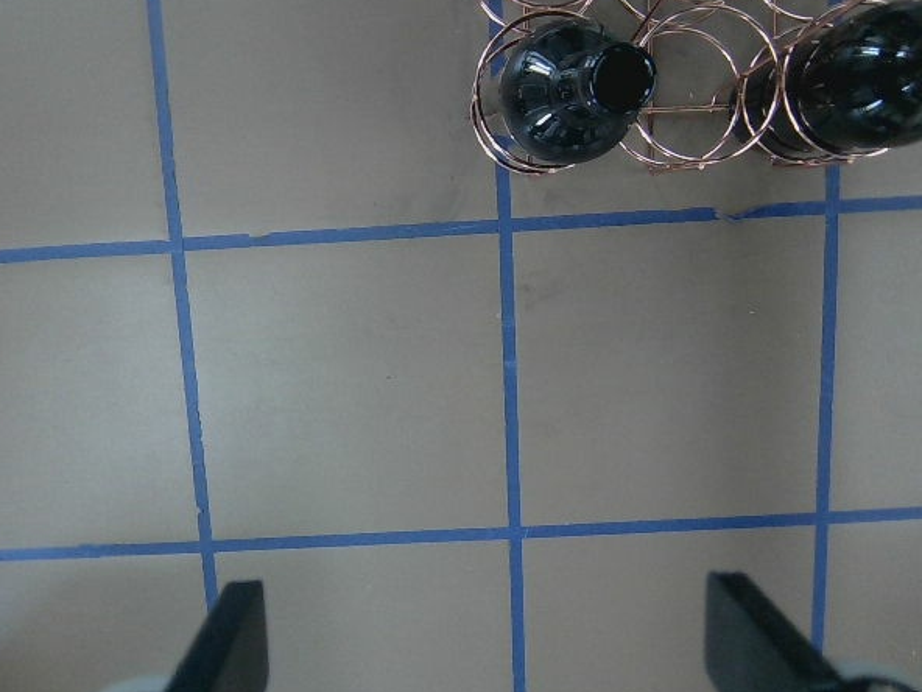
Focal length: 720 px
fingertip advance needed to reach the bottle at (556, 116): 20.6cm
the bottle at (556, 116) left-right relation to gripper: right
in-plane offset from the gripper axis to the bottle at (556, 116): right 5.0cm, up 13.7cm
